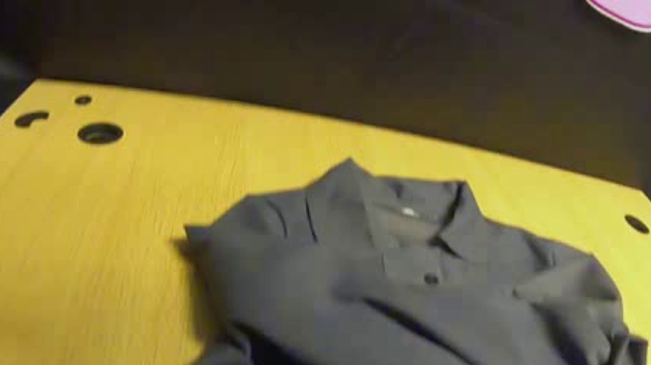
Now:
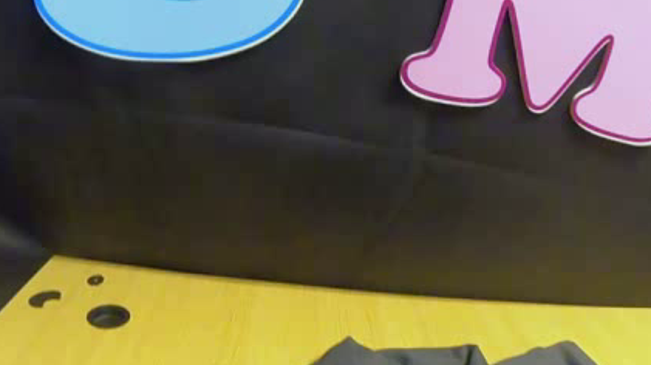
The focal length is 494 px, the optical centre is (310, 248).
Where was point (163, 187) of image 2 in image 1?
[171, 8]
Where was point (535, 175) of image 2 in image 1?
[537, 36]
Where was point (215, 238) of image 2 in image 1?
[216, 62]
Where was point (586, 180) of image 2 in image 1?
[582, 49]
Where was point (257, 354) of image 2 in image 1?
[255, 170]
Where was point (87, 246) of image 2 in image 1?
[75, 69]
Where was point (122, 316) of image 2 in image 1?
[115, 133]
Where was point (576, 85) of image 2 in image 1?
out of view
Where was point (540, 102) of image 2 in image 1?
out of view
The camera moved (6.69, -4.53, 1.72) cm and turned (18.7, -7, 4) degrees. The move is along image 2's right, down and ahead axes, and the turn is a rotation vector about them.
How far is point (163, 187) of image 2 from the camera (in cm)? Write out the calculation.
In image 1: (171, 8)
Lens distortion: too large to triangulate
Depth ≈ 57.8 cm
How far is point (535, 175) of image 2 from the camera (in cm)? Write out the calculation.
In image 1: (537, 36)
Lens distortion: too large to triangulate
Depth ≈ 56.1 cm
